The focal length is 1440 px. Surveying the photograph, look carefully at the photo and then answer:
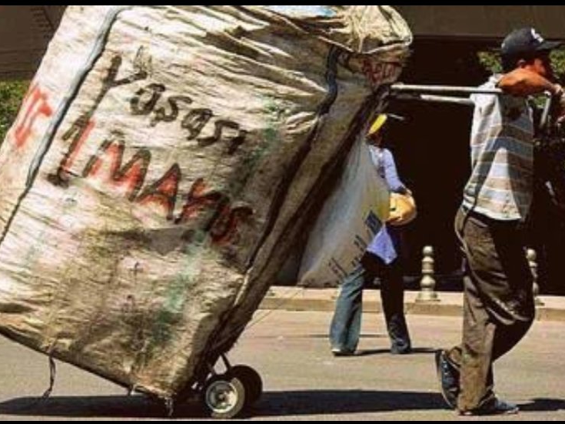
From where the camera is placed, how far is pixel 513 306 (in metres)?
7.04

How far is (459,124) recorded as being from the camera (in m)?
29.7

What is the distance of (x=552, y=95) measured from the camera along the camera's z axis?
6936 millimetres

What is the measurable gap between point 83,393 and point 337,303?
3.38 m

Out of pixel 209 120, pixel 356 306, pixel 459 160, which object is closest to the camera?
pixel 209 120

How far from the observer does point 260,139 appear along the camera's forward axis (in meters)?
6.37

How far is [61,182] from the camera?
641 centimetres

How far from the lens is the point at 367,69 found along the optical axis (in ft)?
21.4

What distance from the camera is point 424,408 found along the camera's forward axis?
737 centimetres

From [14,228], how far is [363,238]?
164 centimetres

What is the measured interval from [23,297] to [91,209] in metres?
0.51

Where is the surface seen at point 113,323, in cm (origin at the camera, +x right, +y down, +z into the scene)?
(-77, 51, 651)

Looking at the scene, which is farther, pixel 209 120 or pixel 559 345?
pixel 559 345

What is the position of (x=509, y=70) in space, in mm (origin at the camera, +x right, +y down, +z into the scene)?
(1123, -701, 7147)

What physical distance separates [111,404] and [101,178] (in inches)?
63.6

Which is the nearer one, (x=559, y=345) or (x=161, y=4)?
(x=161, y=4)

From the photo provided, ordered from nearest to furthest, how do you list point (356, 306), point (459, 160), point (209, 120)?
point (209, 120), point (356, 306), point (459, 160)

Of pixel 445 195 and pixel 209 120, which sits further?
pixel 445 195

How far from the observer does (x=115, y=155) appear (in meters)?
6.36

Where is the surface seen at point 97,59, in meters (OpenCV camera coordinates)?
(-0.83, -0.68, 6.39)

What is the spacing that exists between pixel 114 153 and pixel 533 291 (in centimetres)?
243

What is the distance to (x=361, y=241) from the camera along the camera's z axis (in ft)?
22.4

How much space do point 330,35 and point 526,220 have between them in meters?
1.55
